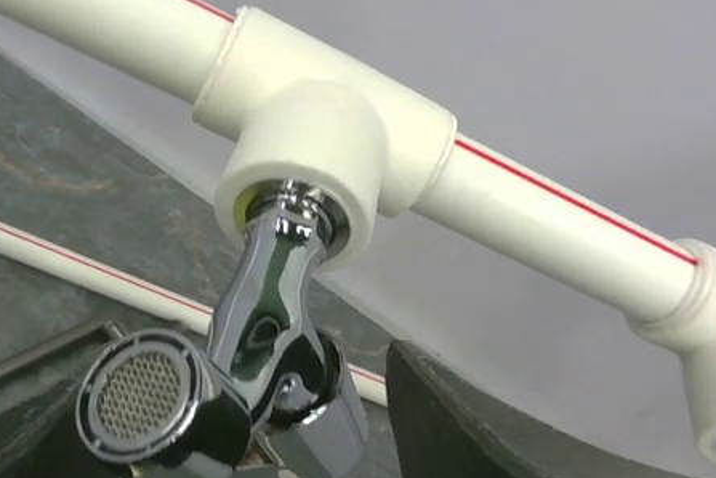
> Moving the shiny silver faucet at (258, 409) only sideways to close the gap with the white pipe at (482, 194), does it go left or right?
right
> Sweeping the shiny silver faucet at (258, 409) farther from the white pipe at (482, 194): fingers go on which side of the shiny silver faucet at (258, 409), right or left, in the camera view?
right
